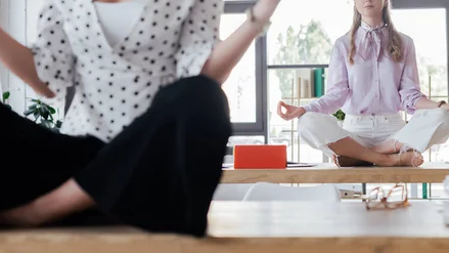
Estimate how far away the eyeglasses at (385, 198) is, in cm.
185.5
